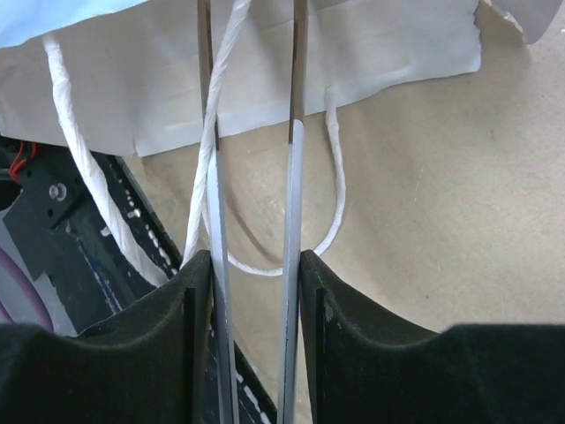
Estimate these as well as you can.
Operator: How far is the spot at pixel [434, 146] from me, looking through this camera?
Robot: about 0.192 m
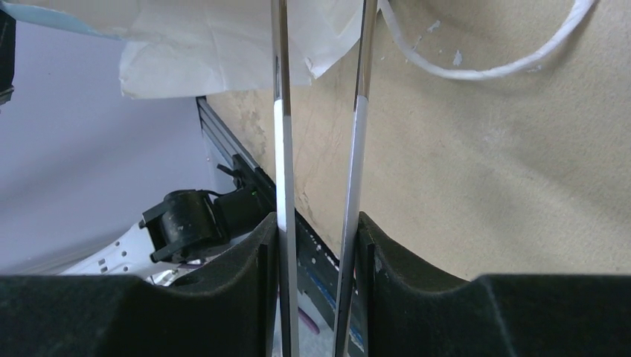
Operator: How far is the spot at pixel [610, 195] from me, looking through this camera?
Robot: about 0.123 m
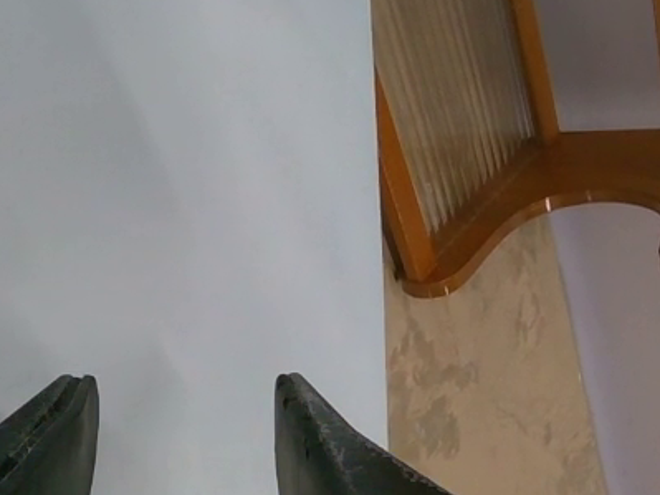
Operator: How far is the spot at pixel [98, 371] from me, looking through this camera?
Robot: about 0.177 m
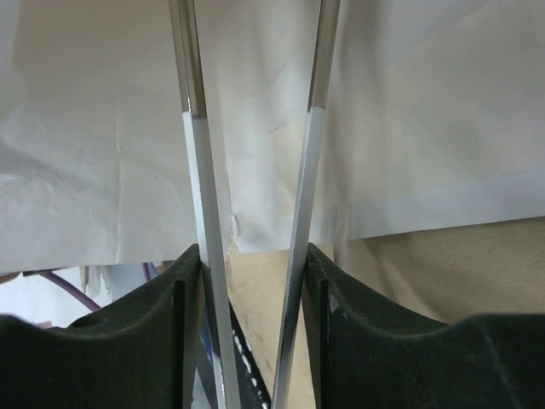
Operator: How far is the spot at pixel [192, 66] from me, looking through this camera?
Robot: about 0.111 m
